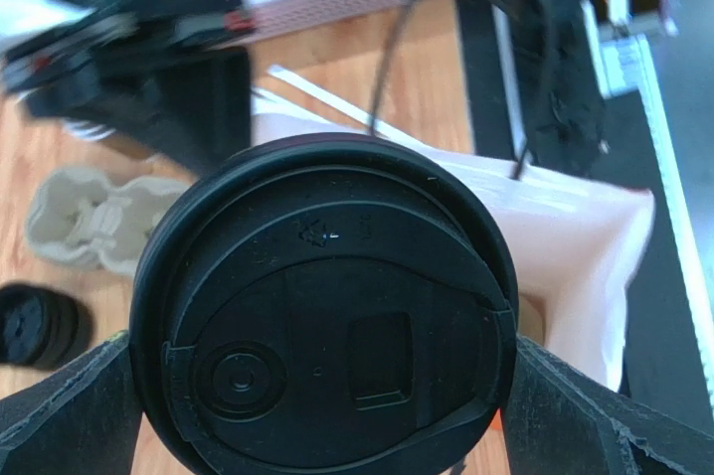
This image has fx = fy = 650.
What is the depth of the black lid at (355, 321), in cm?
13.2
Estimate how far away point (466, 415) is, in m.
0.141
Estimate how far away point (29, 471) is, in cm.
8.9
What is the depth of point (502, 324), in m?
0.133
